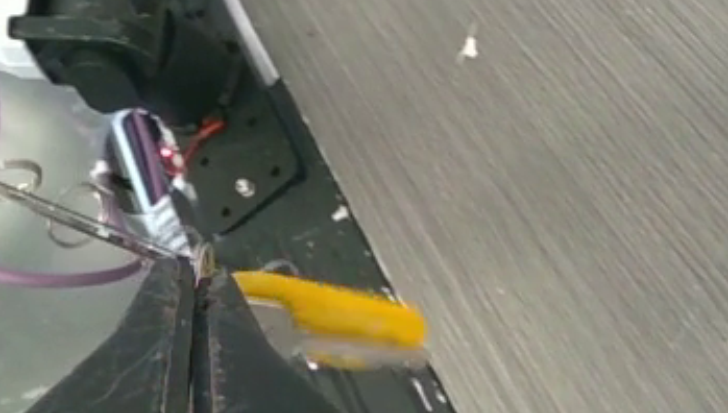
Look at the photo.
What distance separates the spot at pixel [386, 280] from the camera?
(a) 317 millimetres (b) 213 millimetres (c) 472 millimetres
(c)
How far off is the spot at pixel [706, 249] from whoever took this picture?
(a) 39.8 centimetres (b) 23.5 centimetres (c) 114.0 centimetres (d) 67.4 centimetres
(a)
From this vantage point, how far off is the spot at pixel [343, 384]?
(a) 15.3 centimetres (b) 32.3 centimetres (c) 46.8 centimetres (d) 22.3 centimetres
(c)
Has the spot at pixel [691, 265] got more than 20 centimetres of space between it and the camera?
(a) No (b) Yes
(b)
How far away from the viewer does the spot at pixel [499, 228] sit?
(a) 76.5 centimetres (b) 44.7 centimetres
(b)
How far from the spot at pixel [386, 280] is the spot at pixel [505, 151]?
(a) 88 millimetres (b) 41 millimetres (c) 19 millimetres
(a)
